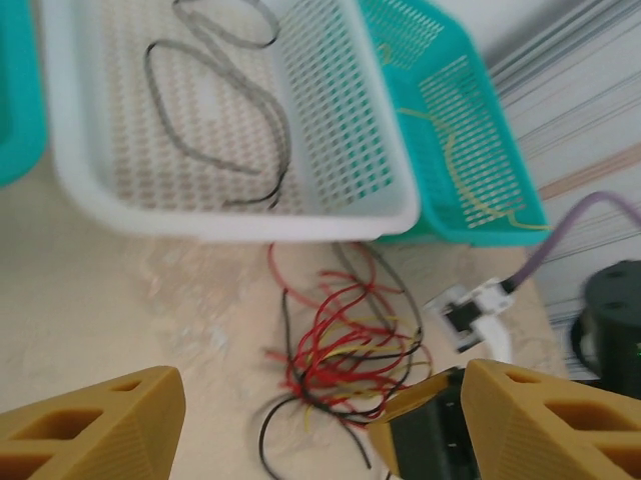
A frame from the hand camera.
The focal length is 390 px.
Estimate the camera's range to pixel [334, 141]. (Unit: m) 0.394 meters
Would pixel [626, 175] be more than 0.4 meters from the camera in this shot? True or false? true
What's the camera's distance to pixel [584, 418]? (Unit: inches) 2.8 inches
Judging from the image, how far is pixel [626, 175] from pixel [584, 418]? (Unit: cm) 72.1 centimeters
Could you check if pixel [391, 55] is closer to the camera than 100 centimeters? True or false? true
